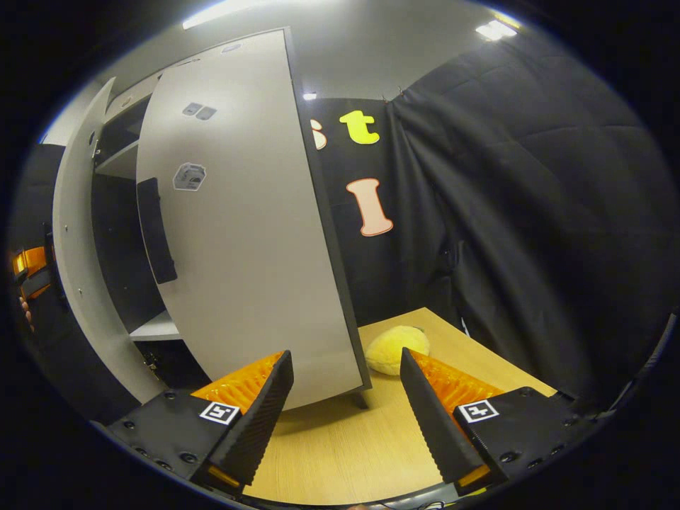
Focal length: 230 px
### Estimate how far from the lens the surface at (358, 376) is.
35 cm.

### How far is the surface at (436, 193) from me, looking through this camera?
99 cm.

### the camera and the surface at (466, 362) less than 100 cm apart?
Yes.

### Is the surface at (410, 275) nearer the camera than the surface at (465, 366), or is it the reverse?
The surface at (465, 366).

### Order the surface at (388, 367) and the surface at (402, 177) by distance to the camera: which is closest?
The surface at (388, 367).

